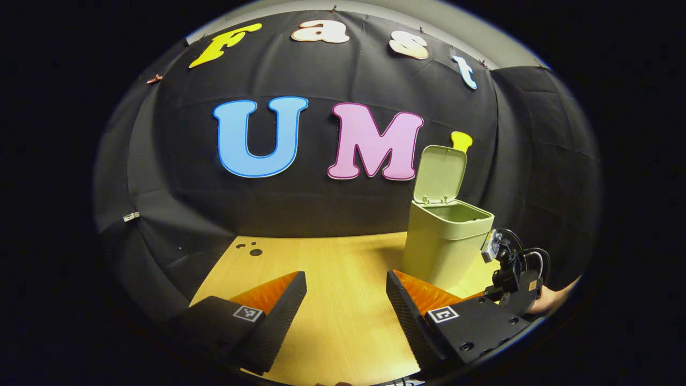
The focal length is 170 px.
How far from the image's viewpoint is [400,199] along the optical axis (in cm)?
69.7

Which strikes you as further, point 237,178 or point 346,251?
point 346,251

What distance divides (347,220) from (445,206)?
1.284 ft

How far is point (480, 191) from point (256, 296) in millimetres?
1146

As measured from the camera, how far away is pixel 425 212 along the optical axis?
40.2 cm

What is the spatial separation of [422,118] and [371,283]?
0.719 meters

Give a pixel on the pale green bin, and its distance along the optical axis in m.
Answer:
(445,246), 0.339 m

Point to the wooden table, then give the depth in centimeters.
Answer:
(332,321), 31.7 centimeters

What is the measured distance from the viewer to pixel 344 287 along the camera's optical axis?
454mm

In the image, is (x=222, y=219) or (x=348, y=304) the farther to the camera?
(x=222, y=219)

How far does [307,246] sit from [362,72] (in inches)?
31.75

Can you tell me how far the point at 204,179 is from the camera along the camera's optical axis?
0.479 meters

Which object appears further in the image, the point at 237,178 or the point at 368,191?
the point at 368,191

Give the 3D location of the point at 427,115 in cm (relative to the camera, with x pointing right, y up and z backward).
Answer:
(34.3, 38.5, -57.7)

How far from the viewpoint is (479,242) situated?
0.344 m

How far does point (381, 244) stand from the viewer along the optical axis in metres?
0.721

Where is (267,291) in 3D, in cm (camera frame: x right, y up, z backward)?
(-5.7, -7.9, -9.9)

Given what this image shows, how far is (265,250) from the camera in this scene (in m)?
0.620

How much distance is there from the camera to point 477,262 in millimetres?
517
